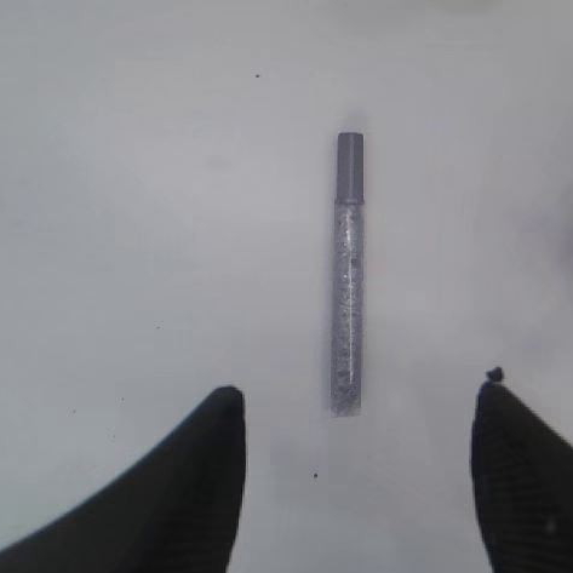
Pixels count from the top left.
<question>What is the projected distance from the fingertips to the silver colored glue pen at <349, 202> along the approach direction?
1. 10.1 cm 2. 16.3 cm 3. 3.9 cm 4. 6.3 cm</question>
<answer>2.</answer>
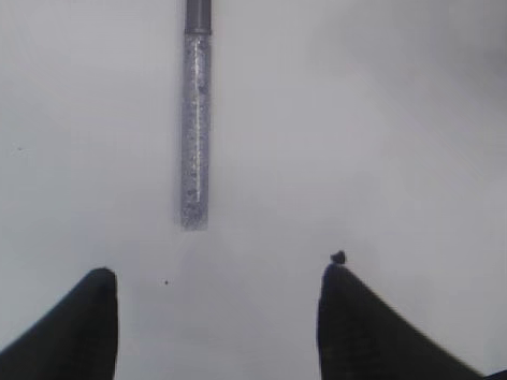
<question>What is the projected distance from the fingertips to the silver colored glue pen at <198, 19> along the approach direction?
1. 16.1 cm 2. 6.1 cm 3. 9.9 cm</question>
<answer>1.</answer>
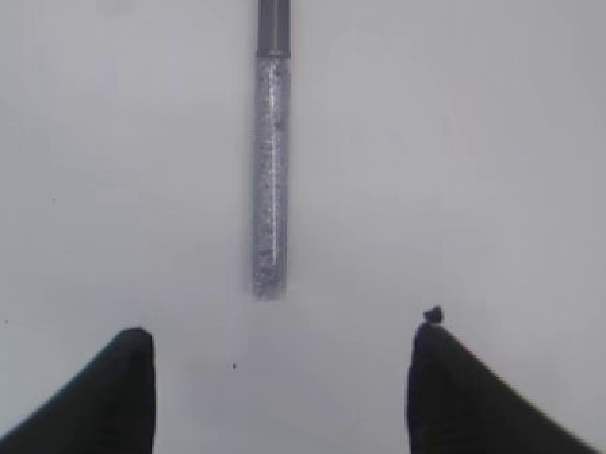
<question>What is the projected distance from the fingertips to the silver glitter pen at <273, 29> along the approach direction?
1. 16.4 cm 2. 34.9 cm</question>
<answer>1.</answer>
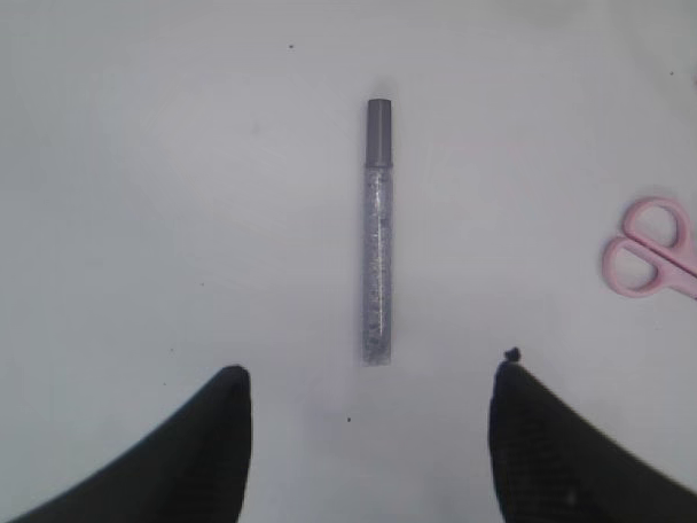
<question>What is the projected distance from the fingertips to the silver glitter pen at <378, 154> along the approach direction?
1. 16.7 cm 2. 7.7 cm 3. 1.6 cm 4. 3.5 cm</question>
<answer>1.</answer>
